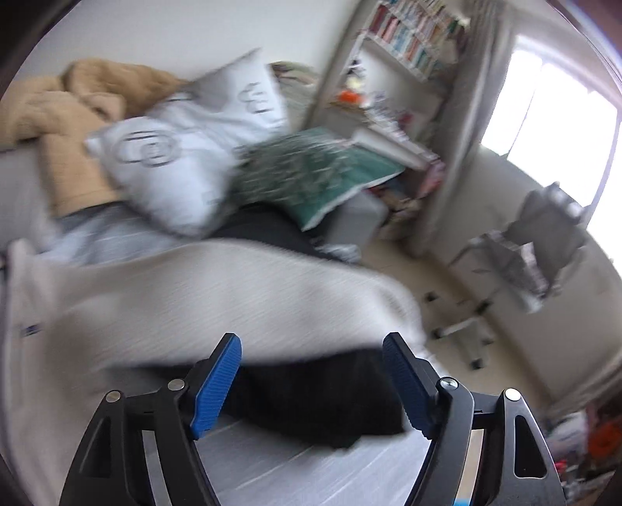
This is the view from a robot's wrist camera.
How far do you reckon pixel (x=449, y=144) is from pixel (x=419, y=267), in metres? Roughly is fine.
0.97 metres
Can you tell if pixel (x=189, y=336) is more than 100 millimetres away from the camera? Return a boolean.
True
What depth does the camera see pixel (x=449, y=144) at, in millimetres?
1377 millimetres
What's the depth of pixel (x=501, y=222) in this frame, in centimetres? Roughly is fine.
130 centimetres
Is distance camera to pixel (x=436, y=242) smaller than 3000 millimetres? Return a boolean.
True
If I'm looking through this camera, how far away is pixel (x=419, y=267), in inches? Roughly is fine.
65 inches
